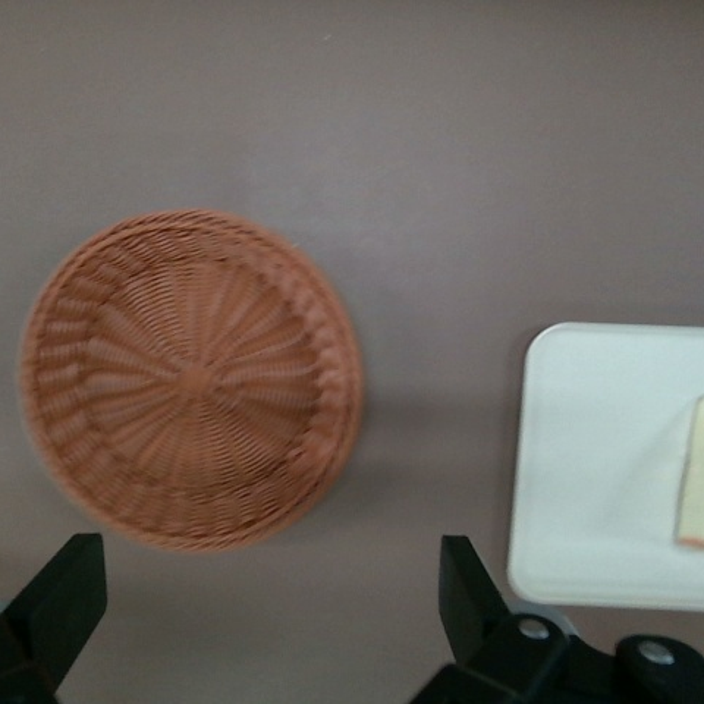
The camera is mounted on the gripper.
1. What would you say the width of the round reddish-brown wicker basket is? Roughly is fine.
0.29m
